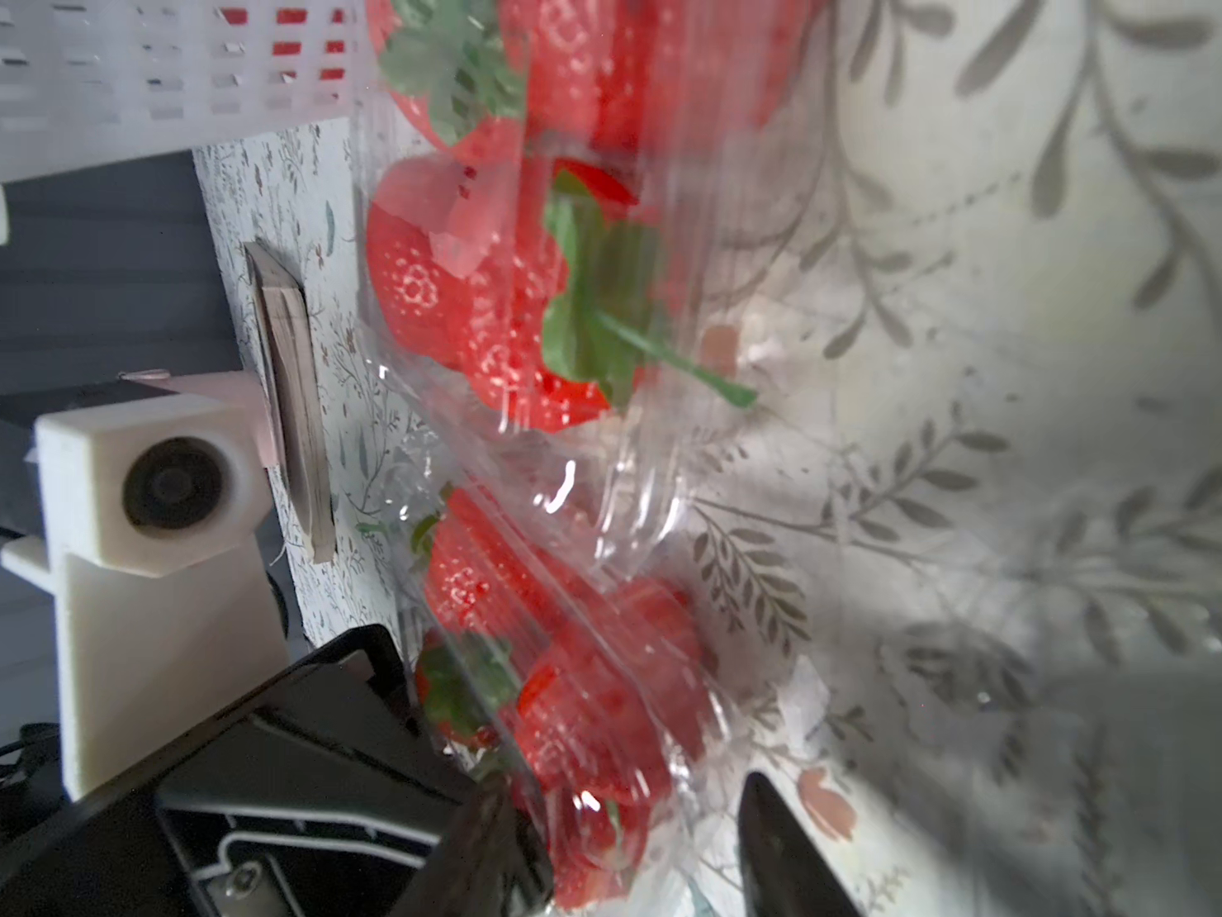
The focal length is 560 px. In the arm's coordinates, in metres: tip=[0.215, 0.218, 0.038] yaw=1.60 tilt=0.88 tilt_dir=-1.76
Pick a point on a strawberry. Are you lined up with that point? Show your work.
Strawberry: pixel (591, 720)
Spot straight below the gripper: (666, 781)
Gap right in the picture ≈ -0.013 m
Gap up in the picture ≈ 0.007 m
Picture right, in the arm's axes = (cos(yaw), sin(yaw)) = (cos(1.60), sin(1.60)) = (-0.029, 1.000)
Picture up, in the arm's axes = (-sin(yaw), cos(yaw)) = (-1.000, -0.029)
Move = gap right × picture right + gap up × picture up = -0.013 × (-0.029, 1.000) + 0.007 × (-1.000, -0.029) = (-0.007, -0.013) m
Target = tip + move = (0.215, 0.218) + (-0.007, -0.013) = (0.208, 0.205) m
Distance to move = √((-0.007)² + (-0.013)²) = 0.015 m
Lined up (within 0.02 m)? 0.015 < 0.02, so yes
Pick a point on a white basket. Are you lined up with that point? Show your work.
White basket: pixel (13, 87)
Spot straight below the gripper: (666, 781)
Gap right in the picture ≈ -0.148 m
Gap up in the picture ≈ 0.120 m
Picture right, in the arm's axes = (cos(yaw), sin(yaw)) = (cos(1.60), sin(1.60)) = (-0.029, 1.000)
Picture up, in the arm's axes = (-sin(yaw), cos(yaw)) = (-1.000, -0.029)
Move = gap right × picture right + gap up × picture up = -0.148 × (-0.029, 1.000) + 0.120 × (-1.000, -0.029) = (-0.116, -0.151) m
Target = tip + move = (0.215, 0.218) + (-0.116, -0.151) = (0.099, 0.067) m
Distance to move = √((-0.116)² + (-0.151)²) = 0.190 m
Lined up (within 0.02 m)? 0.190 ≥ 0.02, so no
